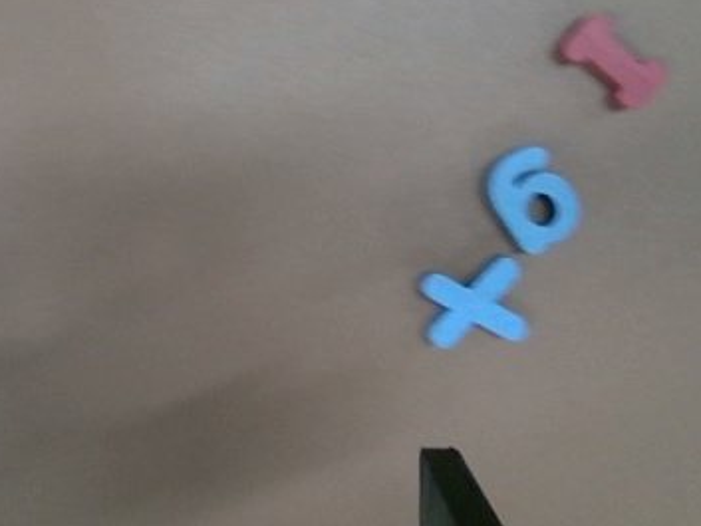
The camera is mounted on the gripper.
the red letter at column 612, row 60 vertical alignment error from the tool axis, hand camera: up 8.9 centimetres
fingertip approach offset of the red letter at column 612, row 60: 9.1 centimetres
